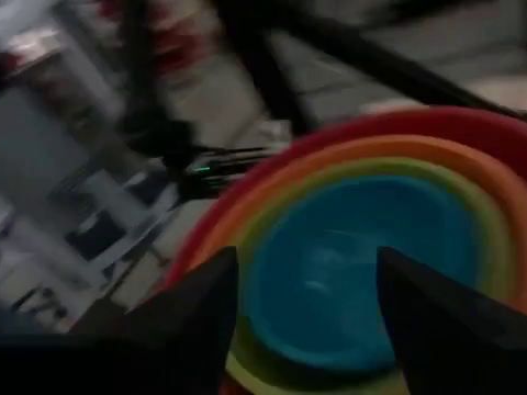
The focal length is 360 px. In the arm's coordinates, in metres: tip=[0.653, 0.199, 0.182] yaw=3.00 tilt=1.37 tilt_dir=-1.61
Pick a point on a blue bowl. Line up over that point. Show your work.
Blue bowl: pixel (311, 302)
Where the gripper would land: (379, 375)
Gap right in the picture ≈ -0.031 m
Gap up in the picture ≈ 0.060 m
Picture right, in the arm's axes = (cos(yaw), sin(yaw)) = (cos(3.00), sin(3.00)) = (-0.990, 0.141)
Picture up, in the arm's axes = (-sin(yaw), cos(yaw)) = (-0.141, -0.990)
Move = gap right × picture right + gap up × picture up = -0.031 × (-0.990, 0.141) + 0.060 × (-0.141, -0.990) = (0.022, -0.064) m
New position = tip + move = (0.653, 0.199) + (0.022, -0.064) = (0.675, 0.135) m
Distance to move = √(0.022² + (-0.064)²) = 0.068 m
Lined up before the move (within 0.02 m)? 0.068 ≥ 0.02, so no
